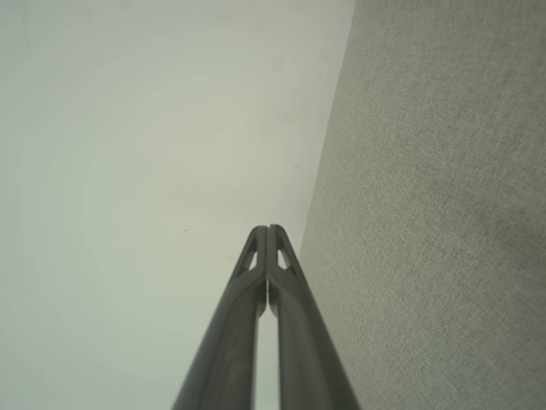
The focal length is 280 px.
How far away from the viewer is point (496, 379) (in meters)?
0.13

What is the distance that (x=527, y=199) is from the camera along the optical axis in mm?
124

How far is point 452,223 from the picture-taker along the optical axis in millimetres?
164

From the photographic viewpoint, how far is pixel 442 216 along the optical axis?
17.3 cm

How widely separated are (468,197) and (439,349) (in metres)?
0.09

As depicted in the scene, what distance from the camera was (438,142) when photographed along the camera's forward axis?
7.19 inches

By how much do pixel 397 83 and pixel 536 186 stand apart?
15.0 cm

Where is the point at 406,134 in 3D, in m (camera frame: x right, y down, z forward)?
(0.103, -0.054, 0.217)

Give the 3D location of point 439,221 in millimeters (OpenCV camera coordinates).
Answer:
(106, 11, 174)

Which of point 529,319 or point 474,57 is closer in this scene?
point 529,319

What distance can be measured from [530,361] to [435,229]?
8.4cm

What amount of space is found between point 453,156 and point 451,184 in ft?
0.06

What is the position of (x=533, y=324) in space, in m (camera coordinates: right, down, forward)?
(0.117, 0.054, 0.115)

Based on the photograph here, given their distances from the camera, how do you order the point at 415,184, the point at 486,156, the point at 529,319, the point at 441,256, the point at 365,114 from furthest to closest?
the point at 365,114, the point at 415,184, the point at 441,256, the point at 486,156, the point at 529,319

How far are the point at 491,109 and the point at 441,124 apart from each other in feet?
0.12

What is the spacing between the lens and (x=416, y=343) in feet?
0.60

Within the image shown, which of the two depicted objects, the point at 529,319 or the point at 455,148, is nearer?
the point at 529,319

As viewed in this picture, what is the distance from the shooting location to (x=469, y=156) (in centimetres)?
15.8

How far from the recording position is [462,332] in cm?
14.9

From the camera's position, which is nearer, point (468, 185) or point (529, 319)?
point (529, 319)

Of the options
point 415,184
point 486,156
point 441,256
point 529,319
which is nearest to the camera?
point 529,319

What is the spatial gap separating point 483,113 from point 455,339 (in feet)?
0.42

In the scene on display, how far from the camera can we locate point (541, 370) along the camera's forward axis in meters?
0.11
